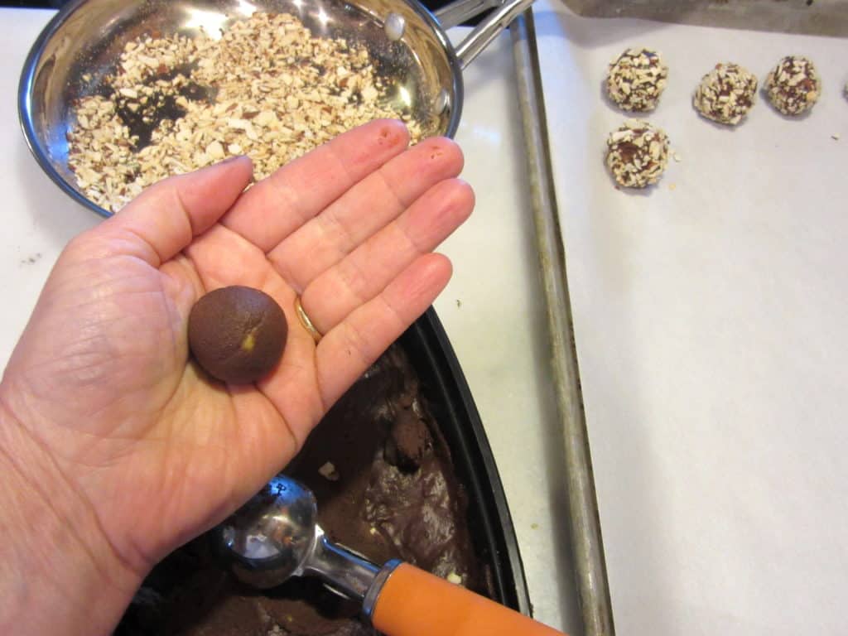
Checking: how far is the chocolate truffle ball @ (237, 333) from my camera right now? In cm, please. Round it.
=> 27 centimeters.
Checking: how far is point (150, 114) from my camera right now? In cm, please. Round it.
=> 38 centimeters.
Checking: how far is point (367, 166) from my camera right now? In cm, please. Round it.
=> 32 centimeters.
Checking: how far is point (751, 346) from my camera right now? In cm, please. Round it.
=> 39 centimeters.
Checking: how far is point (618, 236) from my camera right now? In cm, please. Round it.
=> 40 centimeters.
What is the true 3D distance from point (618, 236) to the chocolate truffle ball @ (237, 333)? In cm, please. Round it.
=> 20 centimeters.
